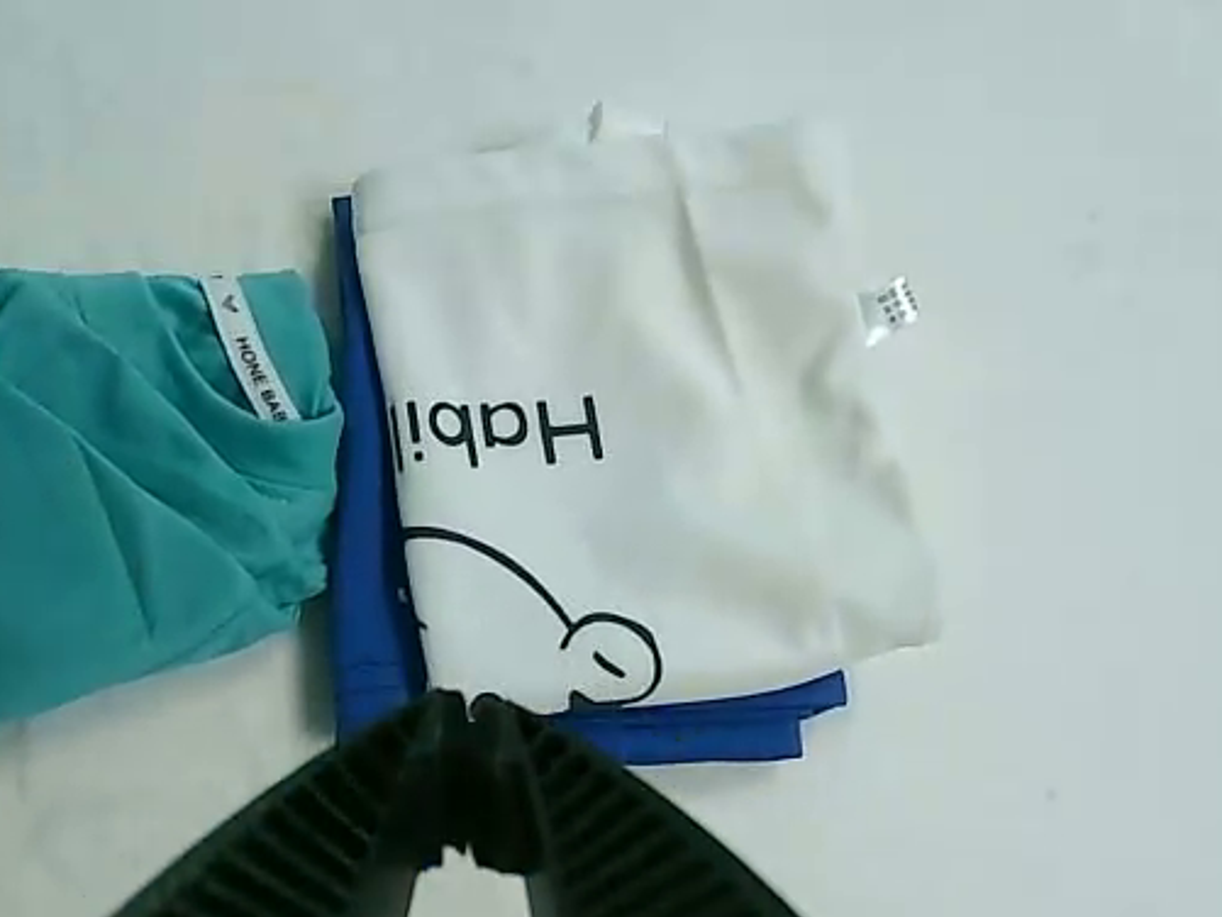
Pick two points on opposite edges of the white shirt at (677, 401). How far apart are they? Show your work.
Actual size ~ 13.1 cm
Edge pixels: (397, 457), (861, 365)
Apparent size = sqrt((861 - 397)**2 + (457 - 365)**2) = 473 px
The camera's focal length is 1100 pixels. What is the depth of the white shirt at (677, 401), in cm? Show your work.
Depth = focal length * actual size / apparent size = 1100 * 13.1 / 473 = 30.5 cm
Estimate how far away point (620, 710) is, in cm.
29.6
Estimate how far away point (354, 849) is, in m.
0.11
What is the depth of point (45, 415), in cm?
27.0
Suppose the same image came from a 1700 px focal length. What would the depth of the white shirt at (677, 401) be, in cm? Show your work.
Depth = focal length * actual size / apparent size = 1700 * 13.1 / 473 = 47.1 cm
